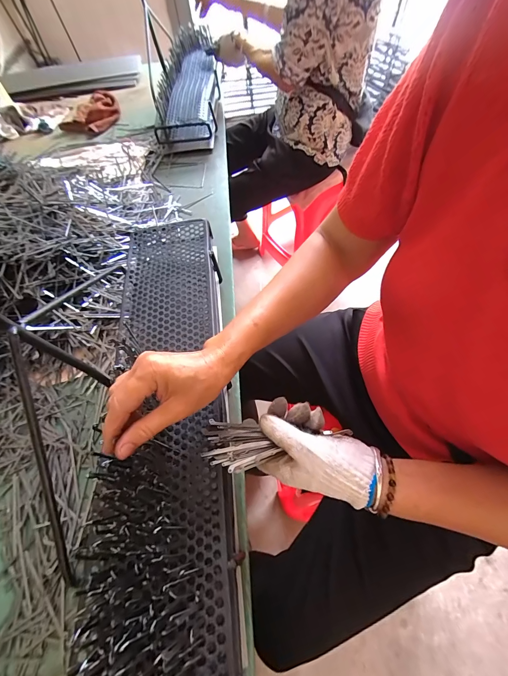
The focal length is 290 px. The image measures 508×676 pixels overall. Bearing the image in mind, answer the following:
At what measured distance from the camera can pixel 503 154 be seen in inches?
7.43

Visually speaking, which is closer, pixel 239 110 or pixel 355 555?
pixel 355 555

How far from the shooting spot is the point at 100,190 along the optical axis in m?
0.705

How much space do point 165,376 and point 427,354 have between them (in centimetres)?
25.3

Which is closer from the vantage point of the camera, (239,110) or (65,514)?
(65,514)

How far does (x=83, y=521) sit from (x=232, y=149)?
1.150 metres

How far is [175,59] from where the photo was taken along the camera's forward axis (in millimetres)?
939

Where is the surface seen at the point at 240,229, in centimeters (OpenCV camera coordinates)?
(-6.7, -52.4, 138.7)

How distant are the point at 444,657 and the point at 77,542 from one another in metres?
0.927

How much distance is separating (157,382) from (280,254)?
4.161ft

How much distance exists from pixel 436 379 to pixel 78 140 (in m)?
1.185

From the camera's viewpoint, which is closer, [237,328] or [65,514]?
[237,328]

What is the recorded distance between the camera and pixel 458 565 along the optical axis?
0.392 metres

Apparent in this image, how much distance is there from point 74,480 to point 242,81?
2.590 meters

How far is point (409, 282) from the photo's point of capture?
29.4 cm

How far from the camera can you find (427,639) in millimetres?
724

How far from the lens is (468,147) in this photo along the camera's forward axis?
20.1 centimetres

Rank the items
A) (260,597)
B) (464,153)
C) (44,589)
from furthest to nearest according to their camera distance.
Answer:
(260,597) > (44,589) > (464,153)

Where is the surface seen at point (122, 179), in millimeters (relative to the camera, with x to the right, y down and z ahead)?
(-343, -416, 754)

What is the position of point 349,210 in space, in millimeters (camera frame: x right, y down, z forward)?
(100, -135, 303)

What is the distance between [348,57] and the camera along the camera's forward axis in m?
0.698

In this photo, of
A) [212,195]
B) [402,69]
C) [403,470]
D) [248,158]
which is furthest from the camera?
[402,69]

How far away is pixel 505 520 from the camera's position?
0.243m
